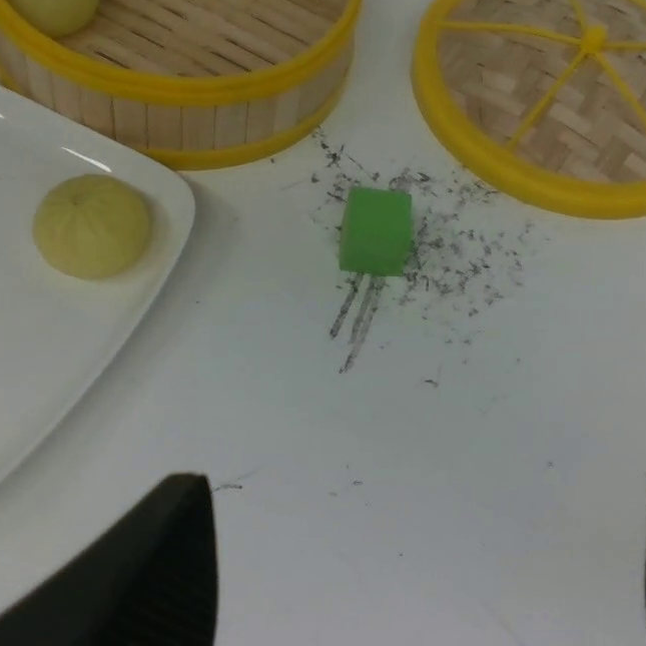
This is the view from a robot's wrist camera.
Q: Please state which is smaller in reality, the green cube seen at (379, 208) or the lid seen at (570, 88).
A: green cube
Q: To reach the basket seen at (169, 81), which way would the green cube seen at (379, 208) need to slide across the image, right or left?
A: left
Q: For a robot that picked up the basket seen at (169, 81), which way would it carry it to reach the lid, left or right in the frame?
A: right
